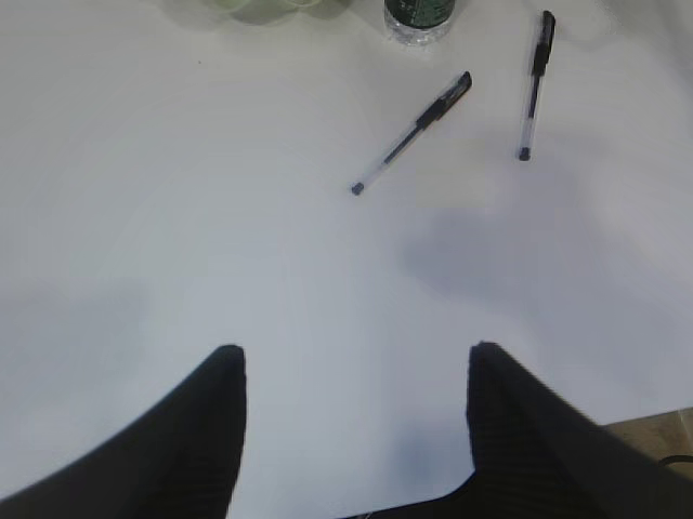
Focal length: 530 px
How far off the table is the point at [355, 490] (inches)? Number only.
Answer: 0.0
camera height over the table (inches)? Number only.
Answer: 16.0
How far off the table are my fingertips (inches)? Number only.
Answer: 11.1
